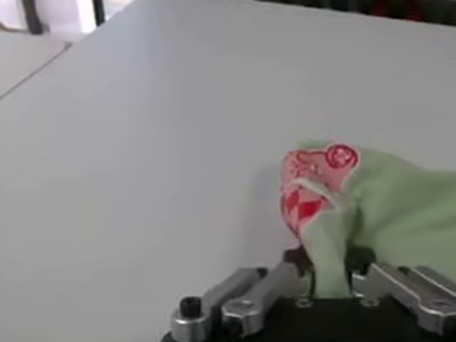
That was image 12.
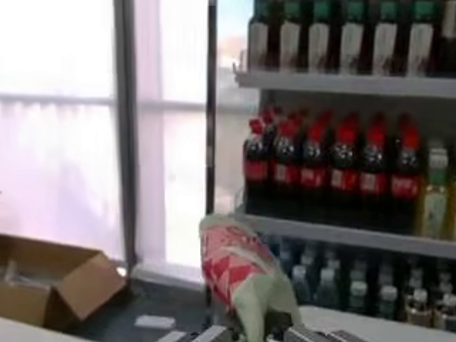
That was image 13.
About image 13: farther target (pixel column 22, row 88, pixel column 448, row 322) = Pixel column 22, row 88
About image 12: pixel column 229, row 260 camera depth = 0.245 m
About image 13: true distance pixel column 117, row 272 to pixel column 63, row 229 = 0.354 m
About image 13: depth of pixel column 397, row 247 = 1.085 m
